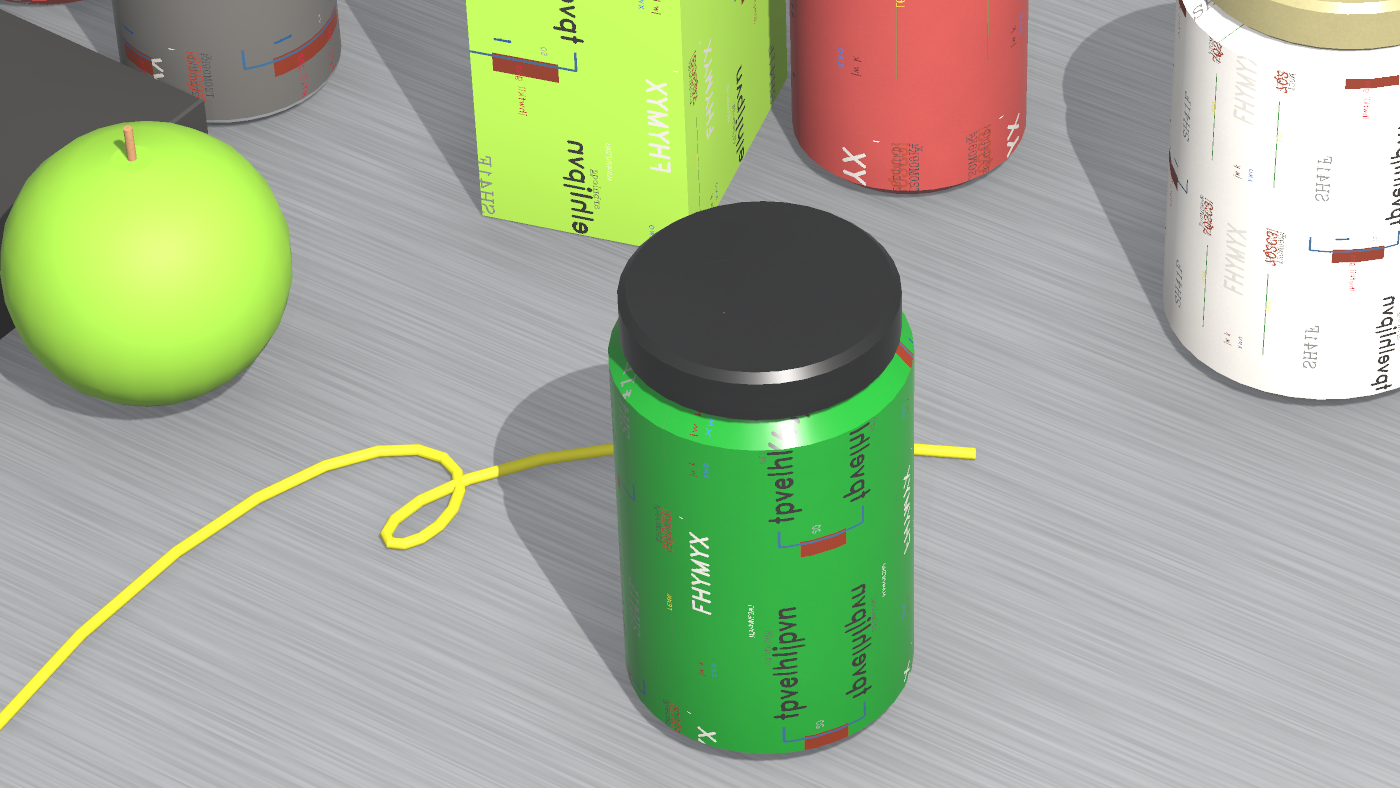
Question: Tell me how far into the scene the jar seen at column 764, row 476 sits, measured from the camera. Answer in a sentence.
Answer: In this image, the depth of the jar seen at column 764, row 476 is roughly 1.09 meters.

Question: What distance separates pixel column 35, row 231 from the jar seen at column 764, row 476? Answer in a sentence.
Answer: Taking depth into account, pixel column 35, row 231 and the jar seen at column 764, row 476 are 0.25 meters apart.

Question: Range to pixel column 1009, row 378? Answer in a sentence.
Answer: The depth of pixel column 1009, row 378 is 1.27 meters.

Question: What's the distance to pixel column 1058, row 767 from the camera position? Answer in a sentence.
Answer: Pixel column 1058, row 767 sits 1.15 meters from the camera.

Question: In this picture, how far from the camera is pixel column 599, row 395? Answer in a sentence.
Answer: Pixel column 599, row 395 has a depth from the camera of 1.27 meters.

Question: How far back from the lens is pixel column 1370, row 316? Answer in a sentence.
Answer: The z-distance from the camera to pixel column 1370, row 316 is 1.23 meters.

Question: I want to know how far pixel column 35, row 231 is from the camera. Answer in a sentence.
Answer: Pixel column 35, row 231 lies at roughly 1.23 meters from the camera.

